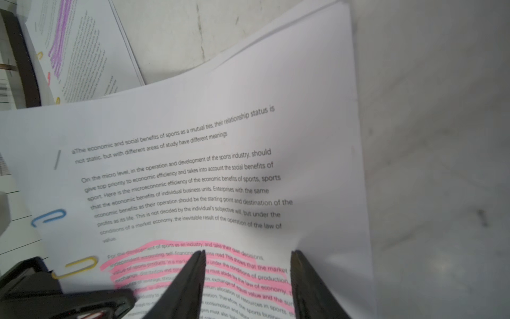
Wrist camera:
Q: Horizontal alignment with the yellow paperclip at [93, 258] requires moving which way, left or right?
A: left
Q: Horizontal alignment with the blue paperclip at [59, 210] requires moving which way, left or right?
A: left
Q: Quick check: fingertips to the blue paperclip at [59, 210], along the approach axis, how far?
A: 5.2 centimeters
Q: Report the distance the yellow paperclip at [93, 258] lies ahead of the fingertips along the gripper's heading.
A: 4.0 centimeters
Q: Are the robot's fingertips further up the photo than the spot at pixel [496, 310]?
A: yes
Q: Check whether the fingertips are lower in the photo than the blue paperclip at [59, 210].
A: yes
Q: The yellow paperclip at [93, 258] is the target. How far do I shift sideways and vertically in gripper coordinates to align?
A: left: 13.7 centimeters, down: 5.5 centimeters
